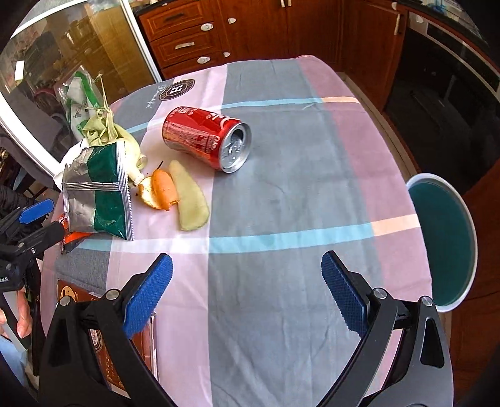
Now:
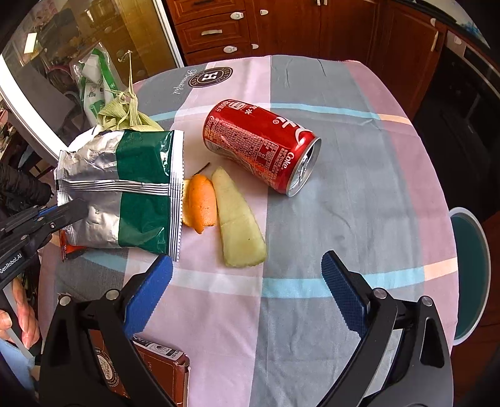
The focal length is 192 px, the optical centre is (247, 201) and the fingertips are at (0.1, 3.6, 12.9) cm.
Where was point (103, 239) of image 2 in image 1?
[85, 225]
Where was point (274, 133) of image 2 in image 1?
[206, 125]
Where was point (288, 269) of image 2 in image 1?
[230, 229]
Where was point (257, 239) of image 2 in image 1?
[202, 207]
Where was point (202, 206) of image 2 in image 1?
[164, 190]
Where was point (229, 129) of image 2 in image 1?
[178, 128]
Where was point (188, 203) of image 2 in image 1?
[153, 190]
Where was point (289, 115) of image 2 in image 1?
[236, 112]
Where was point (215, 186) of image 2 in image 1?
[172, 174]
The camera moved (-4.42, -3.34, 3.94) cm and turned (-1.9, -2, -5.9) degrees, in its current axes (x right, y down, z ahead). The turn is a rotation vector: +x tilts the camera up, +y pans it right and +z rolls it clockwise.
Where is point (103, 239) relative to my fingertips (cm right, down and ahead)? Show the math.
Match in image 1: (85, 225)
Lens distortion: too large to triangulate
Depth: about 14.3 cm
Right of the camera: about -13.8 cm
Down from the camera: about 3.7 cm
Offset = (right, down, depth) - fingertips = (-13.8, 3.7, 14.3) - (0.1, 3.6, 12.9) = (-13.9, 0.1, 1.4) cm
Between the fingers? no
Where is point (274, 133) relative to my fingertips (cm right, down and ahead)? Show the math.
Match in image 1: (206, 125)
Lens distortion: too large to triangulate
Depth: about 13.0 cm
Right of the camera: about 2.0 cm
Down from the camera: about -4.8 cm
Offset = (right, down, depth) - fingertips = (2.0, -4.8, 13.0) - (0.1, 3.6, 12.9) = (1.9, -8.4, 0.1) cm
Between the fingers? no
